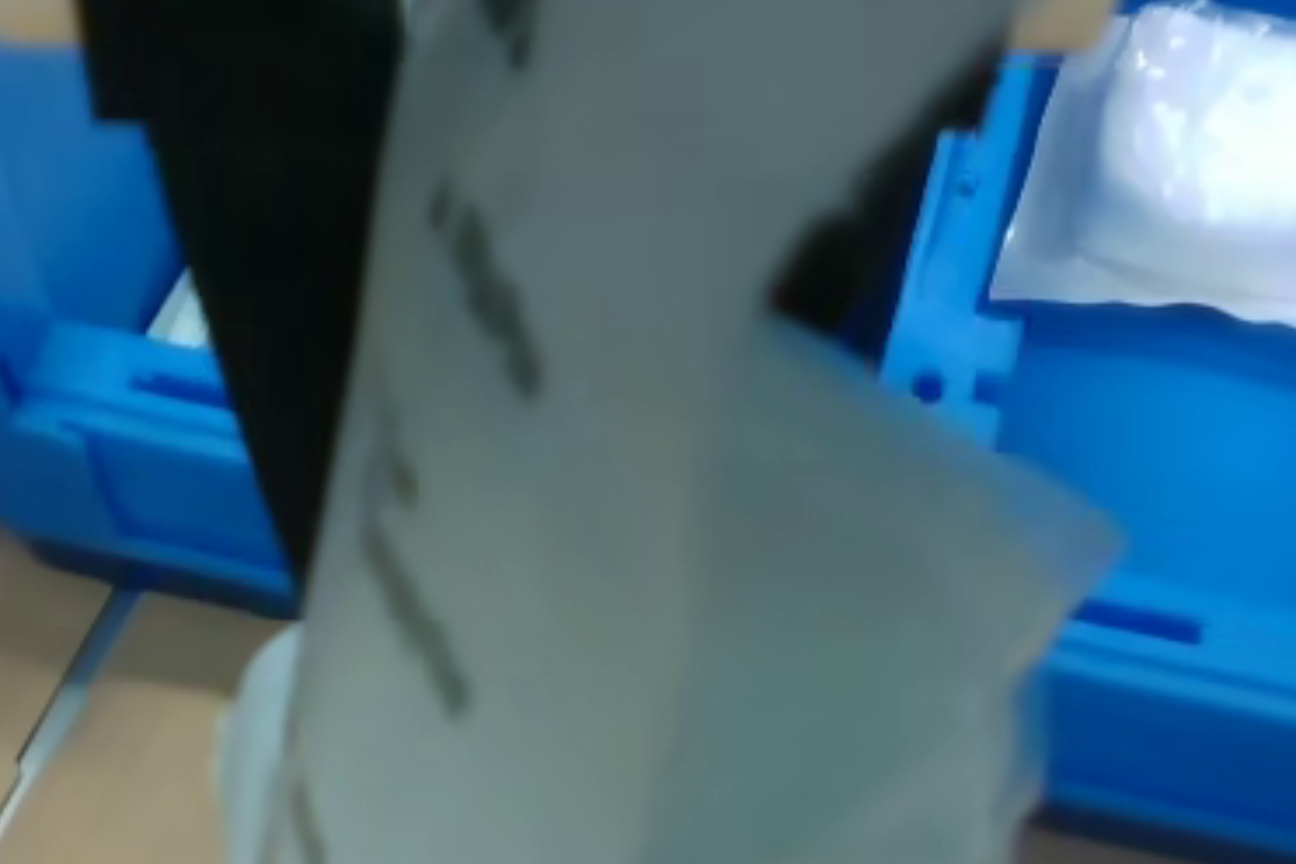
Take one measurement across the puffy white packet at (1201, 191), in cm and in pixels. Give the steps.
Physical size: about 6.2 cm
Edge pixels: (1185, 305), (1229, 8)
Apparent size = sqrt((1229 - 1185)^2 + (305 - 8)^2) = 300 px
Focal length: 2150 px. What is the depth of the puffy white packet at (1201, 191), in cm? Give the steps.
Distance from the camera = focal length * physical size / apparent size = 2150 * 6.2 / 300 = 44.4 cm
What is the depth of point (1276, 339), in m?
0.427
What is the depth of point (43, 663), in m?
0.402
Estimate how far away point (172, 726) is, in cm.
39.4
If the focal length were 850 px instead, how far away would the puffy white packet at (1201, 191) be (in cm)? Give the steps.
Distance from the camera = focal length * physical size / apparent size = 850 * 6.2 / 300 = 17.6 cm
